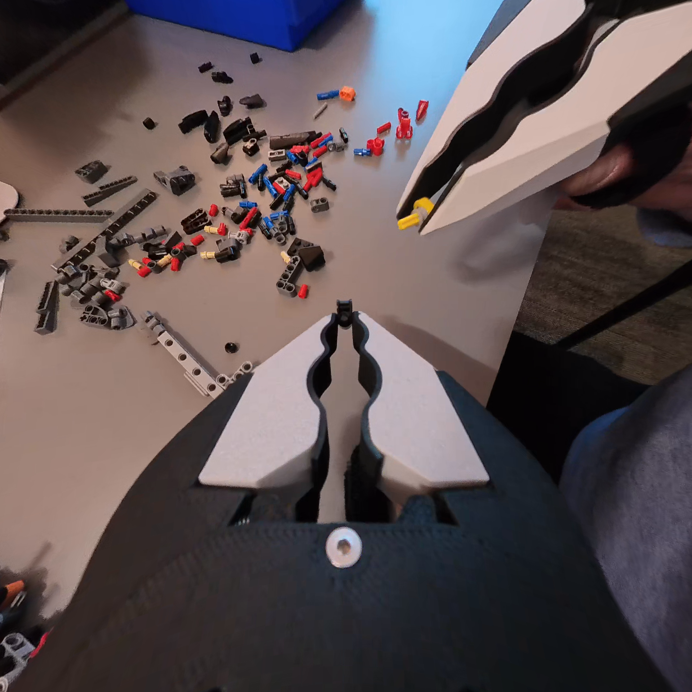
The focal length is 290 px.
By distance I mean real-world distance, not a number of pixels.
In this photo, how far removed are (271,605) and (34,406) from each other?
254 mm

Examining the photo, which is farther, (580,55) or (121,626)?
(580,55)

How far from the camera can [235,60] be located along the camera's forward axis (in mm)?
342

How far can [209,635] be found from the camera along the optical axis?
0.040 metres

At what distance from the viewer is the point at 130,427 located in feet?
0.621

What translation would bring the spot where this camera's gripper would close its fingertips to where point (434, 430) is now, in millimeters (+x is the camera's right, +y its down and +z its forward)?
(23, 37, -77)

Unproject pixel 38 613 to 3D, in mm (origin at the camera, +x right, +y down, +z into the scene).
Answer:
(-164, 143, 155)

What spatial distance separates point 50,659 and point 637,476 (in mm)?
233

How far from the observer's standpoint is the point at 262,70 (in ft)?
1.085

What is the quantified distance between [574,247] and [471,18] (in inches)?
41.33

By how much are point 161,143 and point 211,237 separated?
0.467 feet

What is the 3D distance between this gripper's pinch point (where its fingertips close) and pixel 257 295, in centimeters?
10.1

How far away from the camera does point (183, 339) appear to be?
21.1cm

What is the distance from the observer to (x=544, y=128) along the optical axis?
0.101 meters

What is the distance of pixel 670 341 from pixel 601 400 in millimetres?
1072

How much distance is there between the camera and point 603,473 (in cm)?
18.0

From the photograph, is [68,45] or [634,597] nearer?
[634,597]

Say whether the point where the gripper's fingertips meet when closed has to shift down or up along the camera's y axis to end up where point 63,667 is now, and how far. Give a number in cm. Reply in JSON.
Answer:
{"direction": "down", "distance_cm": 6.0}

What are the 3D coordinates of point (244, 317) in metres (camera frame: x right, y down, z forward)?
(-0.075, -0.021, 0.215)

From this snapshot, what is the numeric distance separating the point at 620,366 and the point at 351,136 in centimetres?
113.3

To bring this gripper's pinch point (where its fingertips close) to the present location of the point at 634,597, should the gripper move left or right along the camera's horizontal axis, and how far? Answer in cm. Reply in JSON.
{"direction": "right", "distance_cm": 14.0}

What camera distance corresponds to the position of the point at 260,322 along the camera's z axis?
0.213 metres

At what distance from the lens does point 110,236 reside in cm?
25.1

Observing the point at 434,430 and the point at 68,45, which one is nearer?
the point at 434,430

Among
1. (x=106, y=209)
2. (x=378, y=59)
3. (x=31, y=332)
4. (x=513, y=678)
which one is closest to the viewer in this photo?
(x=513, y=678)

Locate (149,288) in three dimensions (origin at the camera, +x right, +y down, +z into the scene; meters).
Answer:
(-0.155, -0.045, 0.229)

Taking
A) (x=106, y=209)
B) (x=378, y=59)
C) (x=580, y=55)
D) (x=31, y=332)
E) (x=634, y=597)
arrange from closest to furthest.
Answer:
(x=580, y=55) → (x=634, y=597) → (x=31, y=332) → (x=106, y=209) → (x=378, y=59)
